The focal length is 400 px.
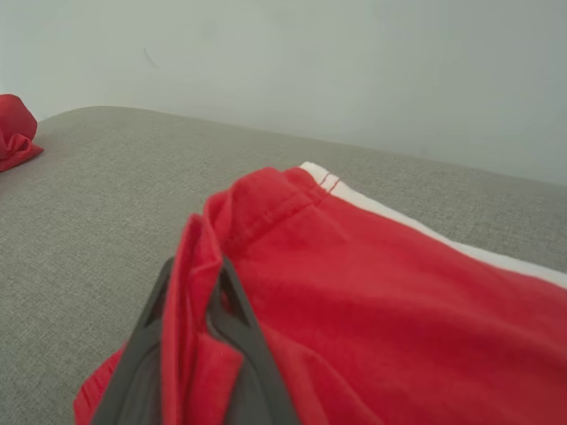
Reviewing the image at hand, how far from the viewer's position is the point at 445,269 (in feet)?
0.631

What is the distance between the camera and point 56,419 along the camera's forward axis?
0.156 metres

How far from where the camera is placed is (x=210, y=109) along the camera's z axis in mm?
642

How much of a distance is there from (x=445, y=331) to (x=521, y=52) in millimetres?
346

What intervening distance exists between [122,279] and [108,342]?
4.3cm

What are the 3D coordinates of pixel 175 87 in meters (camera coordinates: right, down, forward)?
(-0.177, -0.206, 0.657)

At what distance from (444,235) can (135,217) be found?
0.191m

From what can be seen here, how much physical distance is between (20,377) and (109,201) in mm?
146

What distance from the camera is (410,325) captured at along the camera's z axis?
0.165 meters

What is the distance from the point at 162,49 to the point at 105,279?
514mm

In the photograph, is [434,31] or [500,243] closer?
[500,243]

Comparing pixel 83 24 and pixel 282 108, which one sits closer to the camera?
pixel 282 108

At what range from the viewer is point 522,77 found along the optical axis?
1.382 feet

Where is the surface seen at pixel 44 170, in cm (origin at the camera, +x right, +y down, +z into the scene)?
(-22.2, -4.1, 34.6)

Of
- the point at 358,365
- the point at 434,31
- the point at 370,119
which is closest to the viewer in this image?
the point at 358,365

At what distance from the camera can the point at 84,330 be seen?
19.1cm

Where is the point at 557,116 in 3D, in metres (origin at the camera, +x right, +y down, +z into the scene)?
(0.253, -0.087, 0.423)

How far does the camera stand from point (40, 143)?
1.312ft

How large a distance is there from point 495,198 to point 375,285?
0.125 meters

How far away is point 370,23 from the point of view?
0.465 metres

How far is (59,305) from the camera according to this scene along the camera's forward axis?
0.677ft

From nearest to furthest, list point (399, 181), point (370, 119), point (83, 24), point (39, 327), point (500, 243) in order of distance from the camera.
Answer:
point (39, 327) < point (500, 243) < point (399, 181) < point (370, 119) < point (83, 24)

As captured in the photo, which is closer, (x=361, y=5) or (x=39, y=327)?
(x=39, y=327)
